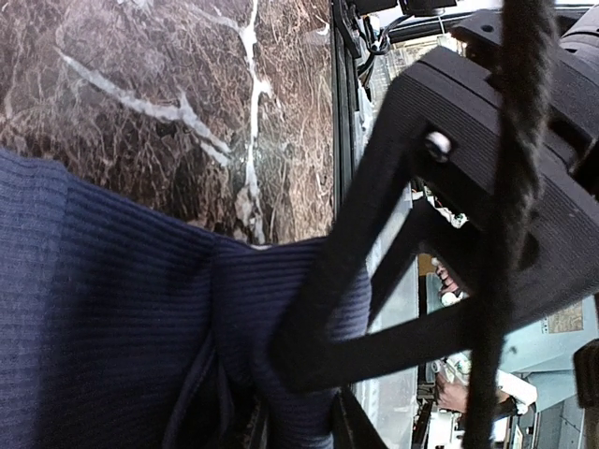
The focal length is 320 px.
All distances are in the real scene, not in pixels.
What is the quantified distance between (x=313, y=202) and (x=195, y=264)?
0.105m

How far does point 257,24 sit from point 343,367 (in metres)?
0.161

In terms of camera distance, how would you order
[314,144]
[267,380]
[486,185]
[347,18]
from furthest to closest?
[347,18], [314,144], [267,380], [486,185]

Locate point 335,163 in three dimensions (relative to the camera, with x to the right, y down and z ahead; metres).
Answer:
(0.032, -0.045, 0.227)

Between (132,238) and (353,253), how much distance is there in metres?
0.051

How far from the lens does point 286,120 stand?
0.164 m

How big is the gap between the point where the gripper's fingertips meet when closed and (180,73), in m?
0.112

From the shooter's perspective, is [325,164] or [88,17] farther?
[325,164]

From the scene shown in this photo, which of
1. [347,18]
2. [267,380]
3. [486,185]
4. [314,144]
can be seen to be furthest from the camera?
[347,18]

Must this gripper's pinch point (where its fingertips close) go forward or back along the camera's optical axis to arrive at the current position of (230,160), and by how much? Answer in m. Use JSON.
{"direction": "forward", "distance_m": 0.025}

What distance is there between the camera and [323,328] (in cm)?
6.9

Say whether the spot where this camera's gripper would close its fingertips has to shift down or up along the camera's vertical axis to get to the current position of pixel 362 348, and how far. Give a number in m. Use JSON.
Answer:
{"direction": "up", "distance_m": 0.028}

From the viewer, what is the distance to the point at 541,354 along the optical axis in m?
0.803

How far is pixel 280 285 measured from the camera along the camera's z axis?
7.9 cm

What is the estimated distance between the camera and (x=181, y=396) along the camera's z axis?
77 mm

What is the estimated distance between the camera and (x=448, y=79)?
6.0cm

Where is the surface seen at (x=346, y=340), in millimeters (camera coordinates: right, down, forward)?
(12, 25, 65)

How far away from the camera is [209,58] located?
4.27 inches

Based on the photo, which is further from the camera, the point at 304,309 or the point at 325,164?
the point at 325,164

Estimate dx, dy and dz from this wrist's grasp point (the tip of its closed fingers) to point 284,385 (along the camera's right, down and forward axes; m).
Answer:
(-0.004, -0.013, -0.018)

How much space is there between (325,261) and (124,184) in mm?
54

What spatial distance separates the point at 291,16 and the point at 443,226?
170mm

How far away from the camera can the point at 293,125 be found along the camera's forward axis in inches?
6.71

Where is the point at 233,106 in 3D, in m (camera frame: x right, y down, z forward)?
(-0.023, -0.048, 0.121)

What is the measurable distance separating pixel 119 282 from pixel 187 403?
0.040 m

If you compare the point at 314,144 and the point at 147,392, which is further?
the point at 314,144

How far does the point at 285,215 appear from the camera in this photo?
0.151 m
